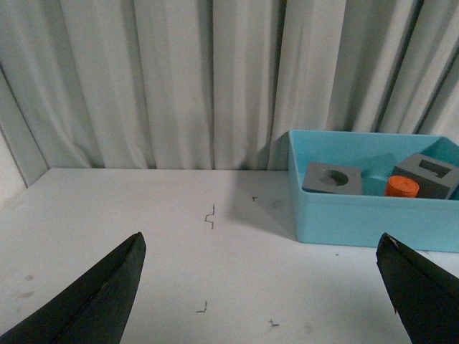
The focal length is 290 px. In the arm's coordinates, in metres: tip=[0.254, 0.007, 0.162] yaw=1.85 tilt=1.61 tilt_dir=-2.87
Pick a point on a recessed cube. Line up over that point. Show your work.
Recessed cube: at (327, 178)
Going straight down, the gripper lands: below the picture
Error right in the picture ≈ 0.164 m
Error up in the picture ≈ 0.346 m
Picture right, in the arm's axes = (cos(yaw), sin(yaw)) = (cos(1.85), sin(1.85)) = (-0.276, 0.961)
Picture up, in the arm's axes = (-sin(yaw), cos(yaw)) = (-0.961, -0.276)
Move = error right * picture right + error up * picture up = 0.164 * (-0.276, 0.961) + 0.346 * (-0.961, -0.276) = (-0.378, 0.062) m
Target = tip + move = (0.254, 0.007) + (-0.378, 0.062) = (-0.124, 0.069) m
Length of the move = sqrt((-0.378)^2 + 0.062^2) = 0.383 m
Lined up already (within 0.02 m)? 0.383 >= 0.02, so no
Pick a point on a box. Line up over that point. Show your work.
Box: at (354, 220)
Going straight down, the gripper lands: below the picture
Error right in the picture ≈ 0.183 m
Error up in the picture ≈ 0.263 m
Picture right, in the arm's axes = (cos(yaw), sin(yaw)) = (cos(1.85), sin(1.85)) = (-0.276, 0.961)
Picture up, in the arm's axes = (-sin(yaw), cos(yaw)) = (-0.961, -0.276)
Move = error right * picture right + error up * picture up = 0.183 * (-0.276, 0.961) + 0.263 * (-0.961, -0.276) = (-0.303, 0.103) m
Target = tip + move = (0.254, 0.007) + (-0.303, 0.103) = (-0.049, 0.110) m
Length of the move = sqrt((-0.303)^2 + 0.103^2) = 0.320 m
Lined up already (within 0.02 m)? 0.320 >= 0.02, so no
